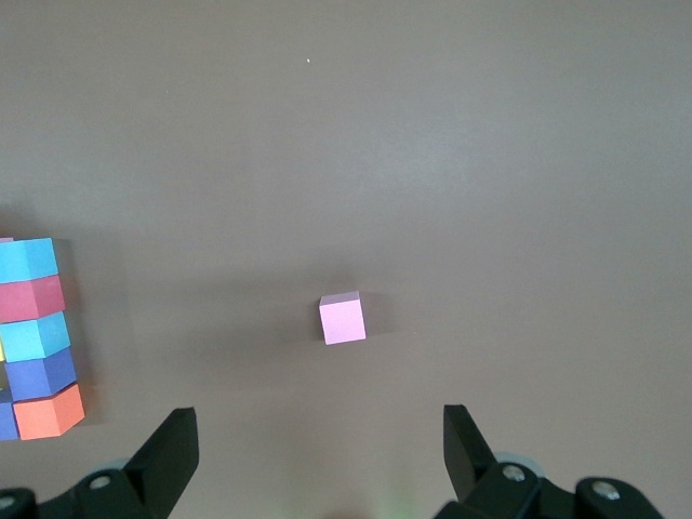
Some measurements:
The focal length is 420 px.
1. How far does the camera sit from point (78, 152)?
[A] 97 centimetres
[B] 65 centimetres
[B]
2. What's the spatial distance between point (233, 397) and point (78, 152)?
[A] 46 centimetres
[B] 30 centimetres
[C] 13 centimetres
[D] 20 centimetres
[A]
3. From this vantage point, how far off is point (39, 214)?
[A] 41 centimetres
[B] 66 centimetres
[B]
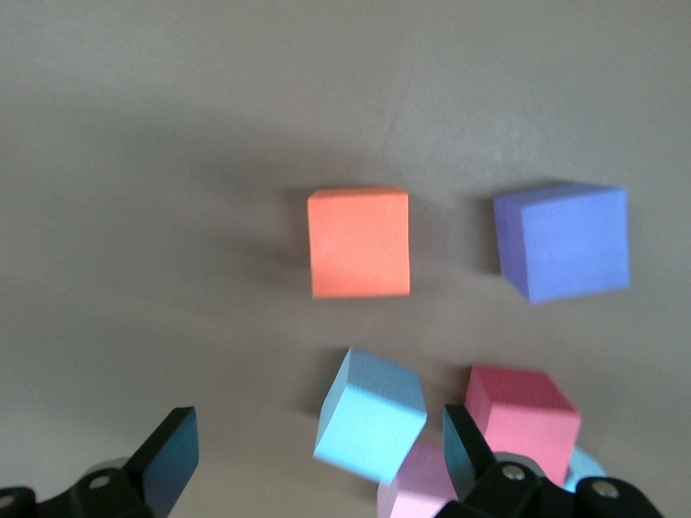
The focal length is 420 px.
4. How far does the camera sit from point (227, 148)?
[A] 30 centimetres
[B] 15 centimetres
[A]
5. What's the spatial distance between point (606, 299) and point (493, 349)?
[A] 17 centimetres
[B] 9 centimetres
[B]
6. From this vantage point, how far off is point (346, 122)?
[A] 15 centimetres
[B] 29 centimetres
[B]
